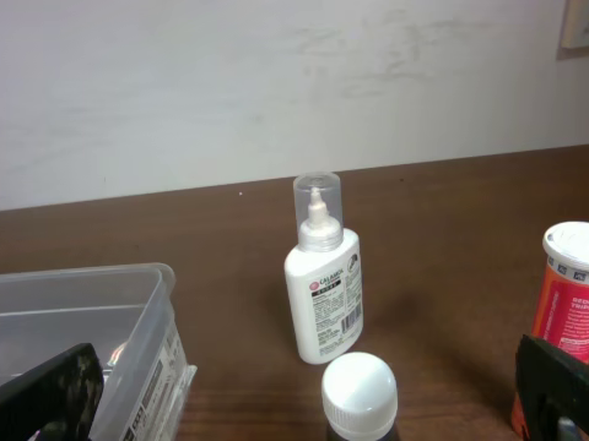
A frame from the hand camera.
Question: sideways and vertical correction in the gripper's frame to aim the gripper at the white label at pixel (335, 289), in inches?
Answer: right 1.1 inches and down 3.4 inches

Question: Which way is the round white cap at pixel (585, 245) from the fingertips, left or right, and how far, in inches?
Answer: right 5.0 inches

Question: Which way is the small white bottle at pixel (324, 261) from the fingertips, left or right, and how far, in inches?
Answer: right 0.8 inches

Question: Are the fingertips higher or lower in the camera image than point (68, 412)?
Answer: higher

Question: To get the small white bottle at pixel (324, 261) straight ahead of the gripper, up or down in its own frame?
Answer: down

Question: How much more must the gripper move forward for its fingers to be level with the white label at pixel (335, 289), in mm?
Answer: around 155 millimetres

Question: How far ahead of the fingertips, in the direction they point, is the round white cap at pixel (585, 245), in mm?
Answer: around 79 millimetres

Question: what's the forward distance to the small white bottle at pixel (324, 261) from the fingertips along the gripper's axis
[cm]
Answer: around 15.2 centimetres

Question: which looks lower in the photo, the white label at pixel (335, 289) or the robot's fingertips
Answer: the robot's fingertips

